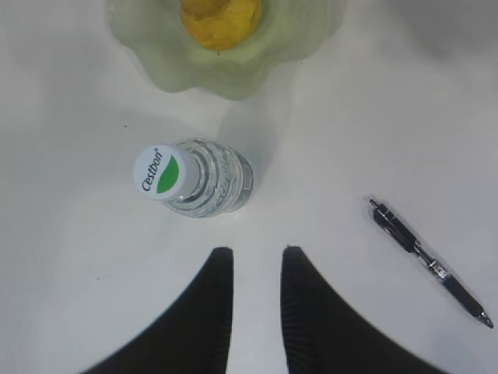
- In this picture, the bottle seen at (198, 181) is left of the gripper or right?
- left
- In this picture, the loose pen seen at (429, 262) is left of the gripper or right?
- right
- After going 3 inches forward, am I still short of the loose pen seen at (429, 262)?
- yep
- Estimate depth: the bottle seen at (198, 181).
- about 8.9 inches
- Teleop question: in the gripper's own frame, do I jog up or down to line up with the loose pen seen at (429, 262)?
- down
